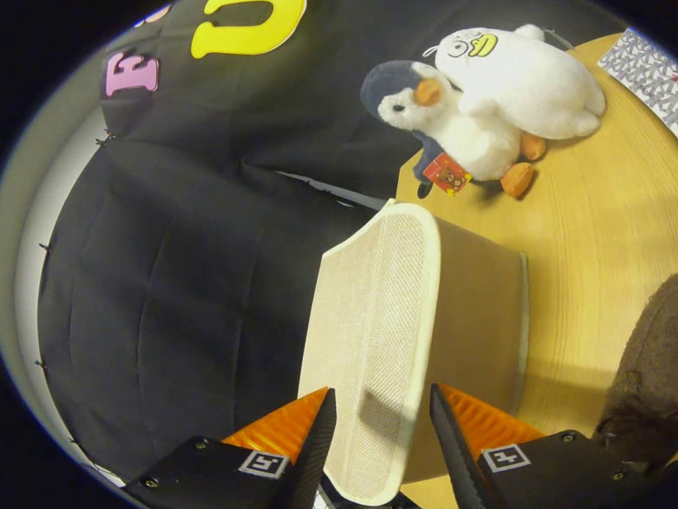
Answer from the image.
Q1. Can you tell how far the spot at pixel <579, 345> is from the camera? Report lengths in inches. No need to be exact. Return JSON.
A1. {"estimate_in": 6}

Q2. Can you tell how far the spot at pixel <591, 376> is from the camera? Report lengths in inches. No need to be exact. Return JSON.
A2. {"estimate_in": 5}

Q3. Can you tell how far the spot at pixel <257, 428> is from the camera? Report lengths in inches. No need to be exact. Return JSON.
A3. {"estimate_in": 3}

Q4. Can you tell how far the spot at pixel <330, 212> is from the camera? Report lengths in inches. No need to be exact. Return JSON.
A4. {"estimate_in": 39}

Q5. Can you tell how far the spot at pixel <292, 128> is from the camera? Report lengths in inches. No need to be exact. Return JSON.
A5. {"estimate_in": 29}

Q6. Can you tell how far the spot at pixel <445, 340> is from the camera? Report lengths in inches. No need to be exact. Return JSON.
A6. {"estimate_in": 6}

